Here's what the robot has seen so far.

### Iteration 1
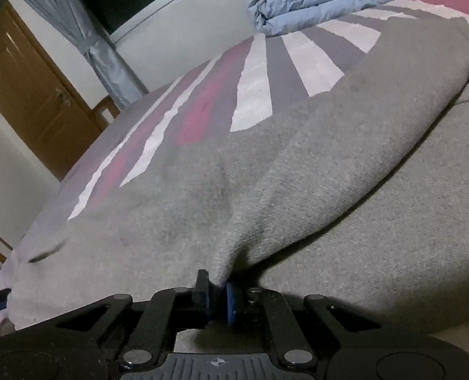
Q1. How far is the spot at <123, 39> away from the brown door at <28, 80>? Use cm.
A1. ~87.8 centimeters.

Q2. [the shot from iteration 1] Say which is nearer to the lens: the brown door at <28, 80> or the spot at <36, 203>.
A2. The brown door at <28, 80>.


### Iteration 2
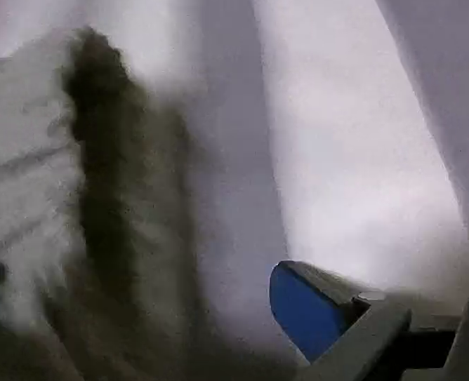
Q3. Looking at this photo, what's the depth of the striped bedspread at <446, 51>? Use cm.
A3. ~18.2 centimeters.

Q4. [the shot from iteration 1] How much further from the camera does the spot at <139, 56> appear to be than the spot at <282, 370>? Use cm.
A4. ~150.6 centimeters.

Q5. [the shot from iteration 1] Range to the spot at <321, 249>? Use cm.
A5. ~12.7 centimeters.

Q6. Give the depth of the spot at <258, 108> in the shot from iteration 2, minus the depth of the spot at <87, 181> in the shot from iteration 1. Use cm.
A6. -39.3 centimeters.

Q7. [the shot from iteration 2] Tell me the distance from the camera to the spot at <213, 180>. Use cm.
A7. ~18.6 centimeters.

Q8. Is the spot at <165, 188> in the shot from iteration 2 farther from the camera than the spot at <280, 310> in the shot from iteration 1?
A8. Yes.

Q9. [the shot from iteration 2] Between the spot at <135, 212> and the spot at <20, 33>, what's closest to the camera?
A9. The spot at <135, 212>.

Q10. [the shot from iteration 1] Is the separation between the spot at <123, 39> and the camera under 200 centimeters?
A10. Yes.

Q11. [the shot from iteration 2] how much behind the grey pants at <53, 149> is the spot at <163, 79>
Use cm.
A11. ~9.0 centimeters.

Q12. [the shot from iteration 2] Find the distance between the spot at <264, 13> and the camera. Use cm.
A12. ~23.6 centimeters.

